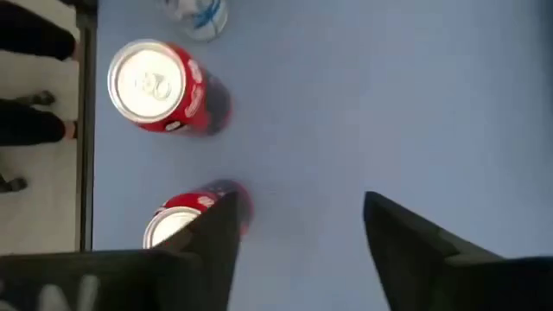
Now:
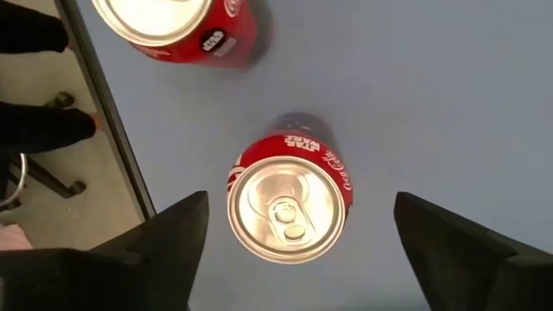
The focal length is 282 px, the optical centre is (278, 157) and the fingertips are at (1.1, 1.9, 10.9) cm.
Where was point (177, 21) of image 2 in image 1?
[155, 110]
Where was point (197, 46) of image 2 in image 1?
[162, 127]
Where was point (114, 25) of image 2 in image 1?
[118, 103]
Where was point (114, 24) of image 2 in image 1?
[118, 102]
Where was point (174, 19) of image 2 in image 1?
[153, 109]
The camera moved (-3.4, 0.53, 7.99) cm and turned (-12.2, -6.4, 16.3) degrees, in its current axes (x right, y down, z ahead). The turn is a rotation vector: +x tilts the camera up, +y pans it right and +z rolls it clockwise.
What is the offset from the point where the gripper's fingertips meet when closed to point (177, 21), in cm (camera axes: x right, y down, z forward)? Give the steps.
In image 1: (155, 110)
Lens distortion: small
Without the rotation = (155, 110) rotated by (12.2, 6.4, -16.3) degrees = (169, 83)
Disparity in y = 83 - 21 = 62 px
Pixels from centre = 83 - 157 = -74 px
Depth = (focal length * move down - pixels from centre * move ahead) / disparity = (282 * 0.53 - (-74) * 7.99) / 62 = (149.46 - (-591.26)) / 62 = 740.72 / 62 = 11.9 cm
Right of the camera = (x - centre x) * depth / focal length = (177 - 278) * 11.9 / 282 = -4.3 cm
Down from the camera = (y - centre y) * depth / focal length = (21 - 157) * 11.9 / 282 = -5.7 cm
From the fingertips = (right, down, depth) - fingertips = (-4.3, -5.7, 11.9) - (1.1, 1.9, 10.9) = (-5.4, -7.6, 1.0) cm
Between the fingers? no
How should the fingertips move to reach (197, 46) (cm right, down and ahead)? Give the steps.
In image 1: (162, 127)
Lens distortion: small
Without the rotation = (162, 127) rotated by (12.2, 6.4, -16.3) degrees = (182, 97)
Disparity in y = 97 - 46 = 51 px
Pixels from centre = 97 - 157 = -60 px
Depth = (focal length * move down - pixels from centre * move ahead) / disparity = (282 * 0.53 - (-60) * 7.99) / 51 = (149.46 - (-479.4)) / 51 = 628.86 / 51 = 12.3 cm
Right of the camera = (x - centre x) * depth / focal length = (197 - 278) * 12.3 / 282 = -3.5 cm
Down from the camera = (y - centre y) * depth / focal length = (46 - 157) * 12.3 / 282 = -4.8 cm
From the fingertips = (right, down, depth) - fingertips = (-3.5, -4.8, 12.3) - (1.1, 1.9, 10.9) = (-4.6, -6.7, 1.4) cm
Between the fingers? no
